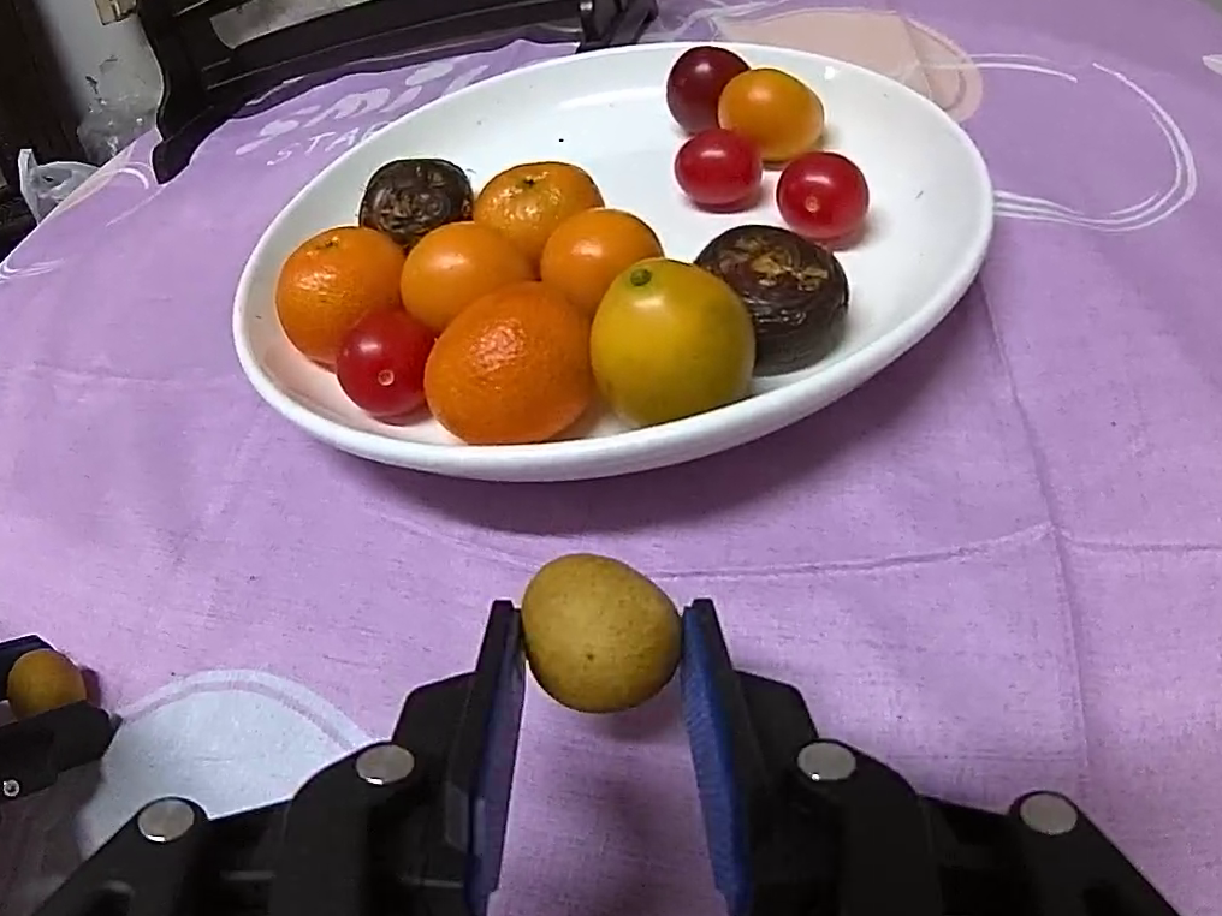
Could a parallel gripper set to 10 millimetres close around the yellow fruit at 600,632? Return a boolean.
False
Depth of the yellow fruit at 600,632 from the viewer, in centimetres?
10.7 centimetres.
